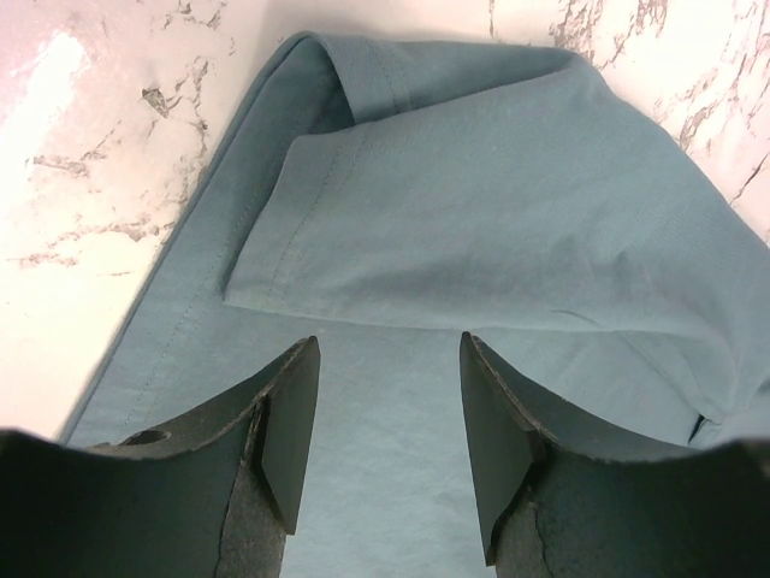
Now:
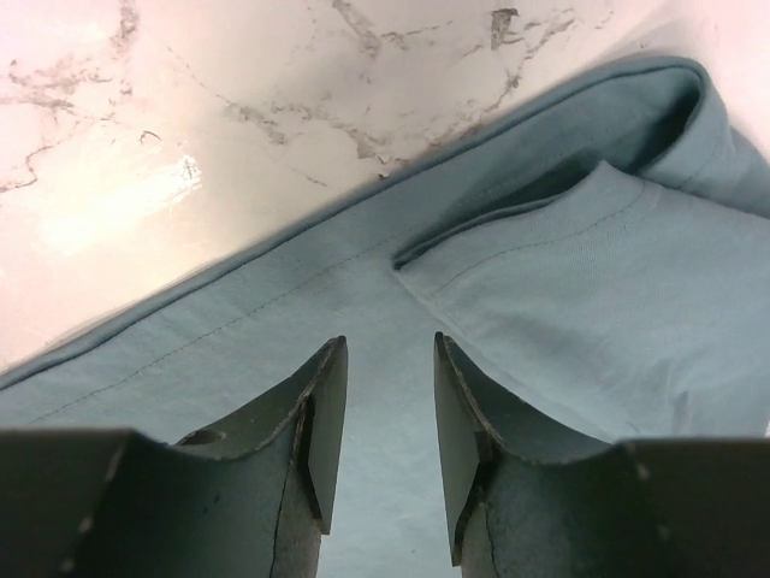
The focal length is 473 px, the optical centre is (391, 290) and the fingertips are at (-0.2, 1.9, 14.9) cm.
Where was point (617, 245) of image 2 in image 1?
[366, 184]
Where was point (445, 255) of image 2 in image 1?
[247, 270]
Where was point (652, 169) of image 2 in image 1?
[354, 115]
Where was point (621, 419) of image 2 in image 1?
[544, 311]
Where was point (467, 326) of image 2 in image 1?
[323, 310]
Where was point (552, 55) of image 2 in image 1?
[214, 92]
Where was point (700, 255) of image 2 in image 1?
[472, 146]
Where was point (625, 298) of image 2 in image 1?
[446, 214]
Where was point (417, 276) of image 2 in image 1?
[243, 295]
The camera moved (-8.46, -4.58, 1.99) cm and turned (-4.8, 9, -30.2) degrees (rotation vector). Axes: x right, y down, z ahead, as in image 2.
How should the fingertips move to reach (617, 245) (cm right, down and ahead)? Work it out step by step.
Same point in image 1: (366, 184)
Lens distortion: small
With the camera's turn undone = (366, 184) rotated by (4.8, -9, 30.2) degrees = (362, 124)
Disparity in x = 362 - 617 = -255 px
Pixels from centre = 362 - 391 = -29 px
Depth = (focal length * move right - pixels from centre * move ahead) / disparity = (473 * (-8.46) - (-29) * 1.99) / (-255) = (-4001.58 - (-57.71)) / (-255) = -3943.87 / (-255) = 15.5 cm
Right of the camera = (x - centre x) * depth / focal length = (617 - 391) * 15.5 / 473 = 7.4 cm
Down from the camera = (y - centre y) * depth / focal length = (245 - 290) * 15.5 / 473 = -1.5 cm
From the fingertips = (right, down, depth) - fingertips = (7.4, -1.5, 15.5) - (-0.2, 1.9, 14.9) = (7.6, -3.4, 0.6) cm
Would closing now pinch that exact spot? no
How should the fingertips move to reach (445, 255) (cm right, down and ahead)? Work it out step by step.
Same point in image 1: (247, 270)
Lens distortion: small
With the camera's turn undone = (247, 270) rotated by (4.8, -9, 30.2) degrees = (205, 134)
Disparity in x = 205 - 445 = -240 px
Pixels from centre = 205 - 391 = -186 px
Depth = (focal length * move right - pixels from centre * move ahead) / disparity = (473 * (-8.46) - (-186) * 1.99) / (-240) = (-4001.58 - (-370.14)) / (-240) = -3631.44 / (-240) = 15.1 cm
Right of the camera = (x - centre x) * depth / focal length = (445 - 391) * 15.1 / 473 = 1.7 cm
Down from the camera = (y - centre y) * depth / focal length = (255 - 290) * 15.1 / 473 = -1.1 cm
From the fingertips = (right, down, depth) - fingertips = (1.7, -1.1, 15.1) - (-0.2, 1.9, 14.9) = (1.9, -3.0, 0.2) cm
Would closing now pinch that exact spot? no
